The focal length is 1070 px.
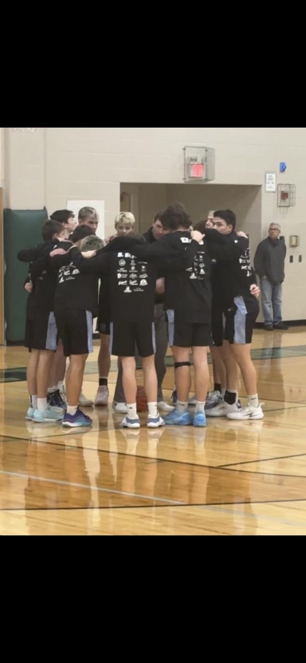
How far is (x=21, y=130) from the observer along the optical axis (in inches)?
556

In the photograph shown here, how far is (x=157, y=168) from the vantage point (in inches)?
649

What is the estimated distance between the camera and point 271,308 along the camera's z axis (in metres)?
18.0

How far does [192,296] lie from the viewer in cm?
832

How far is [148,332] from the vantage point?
26.9ft

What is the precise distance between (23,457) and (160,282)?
6.97 ft

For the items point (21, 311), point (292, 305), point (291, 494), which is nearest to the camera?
point (291, 494)

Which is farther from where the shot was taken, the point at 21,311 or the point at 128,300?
the point at 21,311

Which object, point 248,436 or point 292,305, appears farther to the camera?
point 292,305

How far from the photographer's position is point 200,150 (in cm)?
1680

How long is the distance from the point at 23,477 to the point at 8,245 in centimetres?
861

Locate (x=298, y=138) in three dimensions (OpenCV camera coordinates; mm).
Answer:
(2463, -3257, 18094)

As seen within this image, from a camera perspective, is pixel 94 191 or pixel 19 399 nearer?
pixel 19 399

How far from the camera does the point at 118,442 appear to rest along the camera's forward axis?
784 cm

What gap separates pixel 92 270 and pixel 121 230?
407 millimetres

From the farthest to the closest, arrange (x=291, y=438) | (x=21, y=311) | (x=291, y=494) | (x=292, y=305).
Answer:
(x=292, y=305)
(x=21, y=311)
(x=291, y=438)
(x=291, y=494)

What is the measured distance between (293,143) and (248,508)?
42.8 feet

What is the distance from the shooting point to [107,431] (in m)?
8.30

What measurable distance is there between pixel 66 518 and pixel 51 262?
3.18 m

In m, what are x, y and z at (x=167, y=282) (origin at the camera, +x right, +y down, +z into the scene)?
(0.12, -0.38, 8.41)

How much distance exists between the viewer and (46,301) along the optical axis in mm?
8570

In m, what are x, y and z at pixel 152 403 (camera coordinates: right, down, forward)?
(0.00, 0.56, 8.30)

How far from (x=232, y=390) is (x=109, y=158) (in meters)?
7.77
